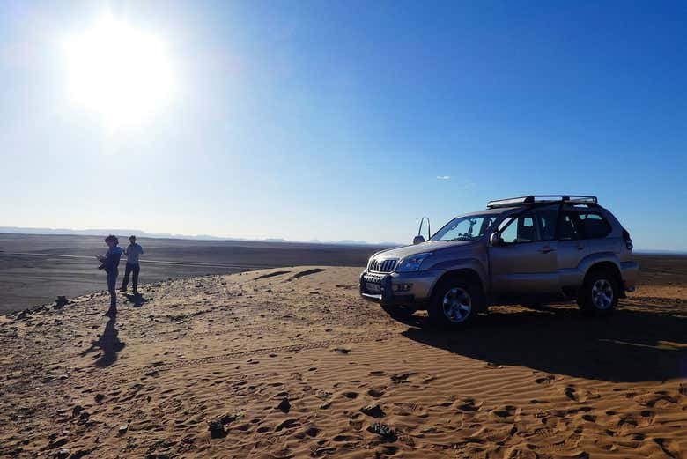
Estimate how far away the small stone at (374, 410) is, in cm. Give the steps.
Edges: (360, 411), (382, 408)
Actual size ≈ 22.3 cm
Apparent size = √((382 − 360)² + (411 − 408)²) = 22 px
Focal length ≈ 440 px
Distance = focal length × actual size / apparent size = 440 × 22.3 / 22 = 446.0 cm
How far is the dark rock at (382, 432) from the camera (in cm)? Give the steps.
Edges: (370, 424), (396, 439)
Actual size ≈ 26.2 cm
Apparent size = √((396 − 370)² + (439 − 424)²) = 30 px
Distance = focal length × actual size / apparent size = 440 × 26.2 / 30 = 384.3 cm
